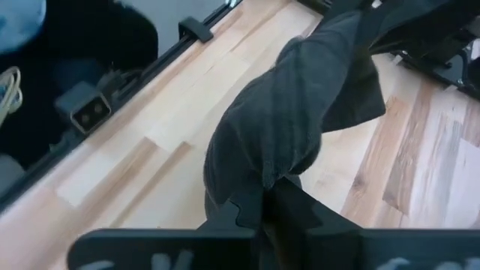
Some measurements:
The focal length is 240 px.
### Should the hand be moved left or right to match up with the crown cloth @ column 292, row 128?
Right

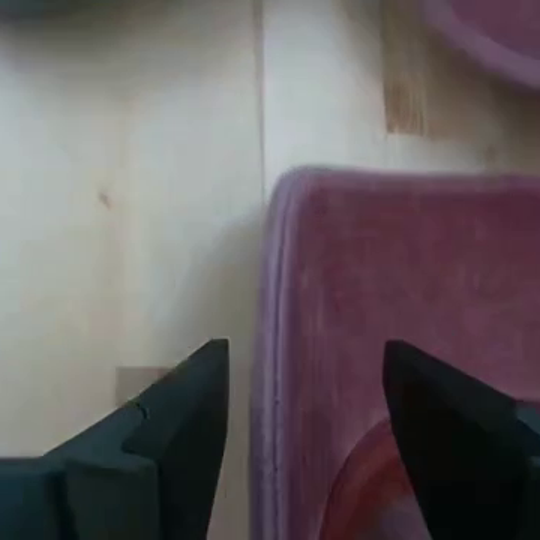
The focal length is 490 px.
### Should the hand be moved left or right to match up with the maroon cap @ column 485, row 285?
Right

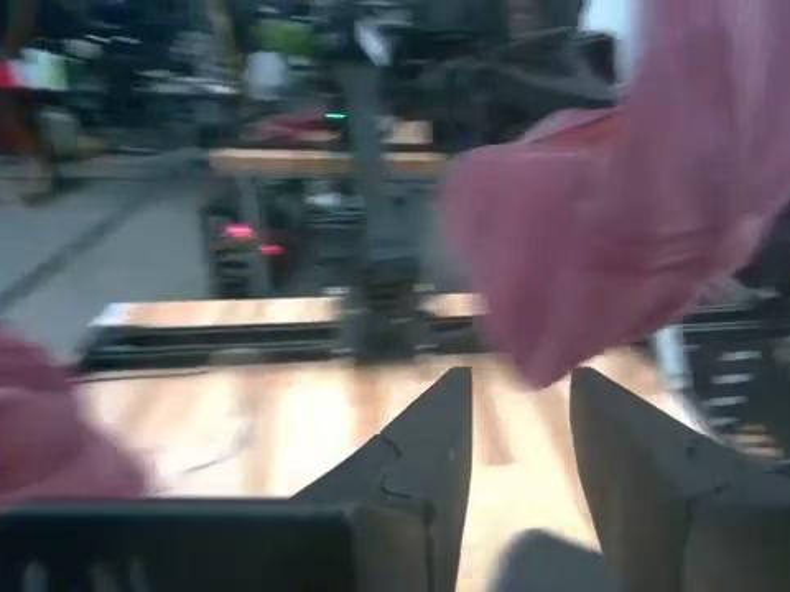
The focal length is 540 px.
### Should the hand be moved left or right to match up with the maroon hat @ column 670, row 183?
Right

